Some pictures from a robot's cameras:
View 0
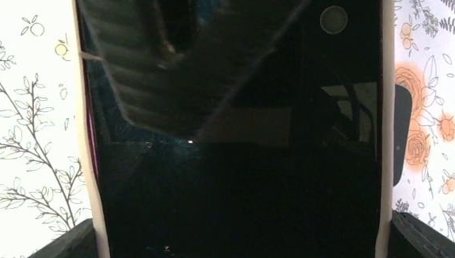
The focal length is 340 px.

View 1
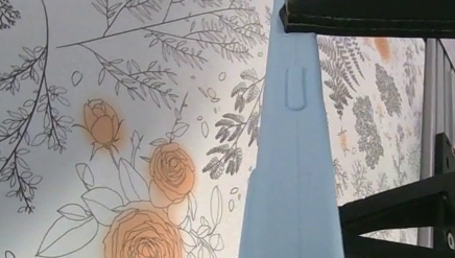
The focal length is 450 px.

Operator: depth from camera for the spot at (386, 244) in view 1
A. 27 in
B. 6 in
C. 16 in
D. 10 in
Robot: B
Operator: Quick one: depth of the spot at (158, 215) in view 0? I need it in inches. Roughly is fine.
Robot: 3 in
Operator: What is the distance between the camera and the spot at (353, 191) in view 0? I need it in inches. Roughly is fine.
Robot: 3 in
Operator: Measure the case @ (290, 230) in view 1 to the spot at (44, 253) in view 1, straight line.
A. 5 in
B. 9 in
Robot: A
